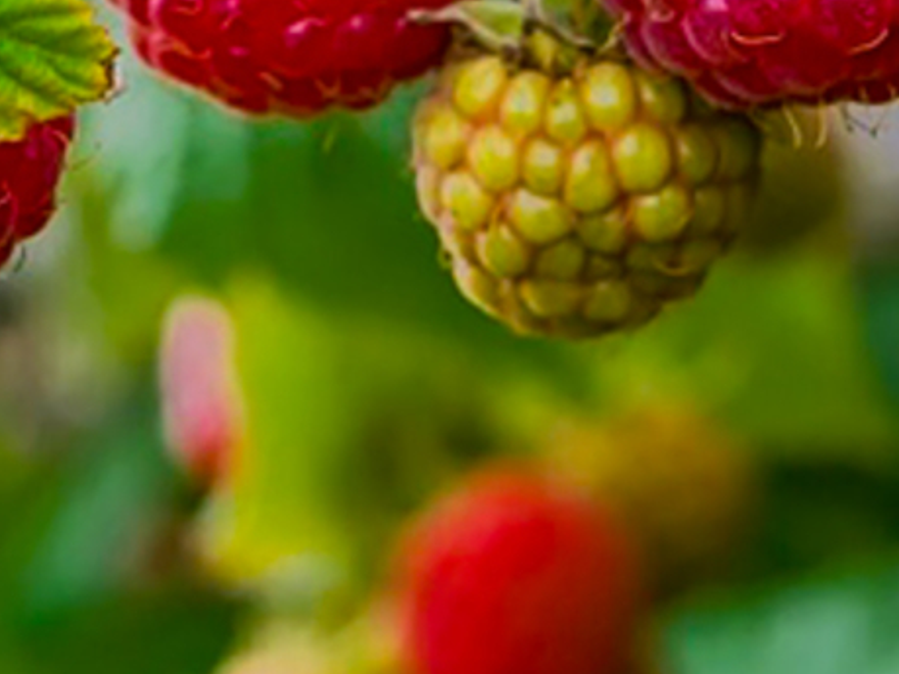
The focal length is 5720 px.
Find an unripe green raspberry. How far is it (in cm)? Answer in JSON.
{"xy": [580, 189], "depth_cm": 25.9}
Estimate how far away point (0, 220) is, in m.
0.25
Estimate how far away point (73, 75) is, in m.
0.24
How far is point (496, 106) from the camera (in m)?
0.26
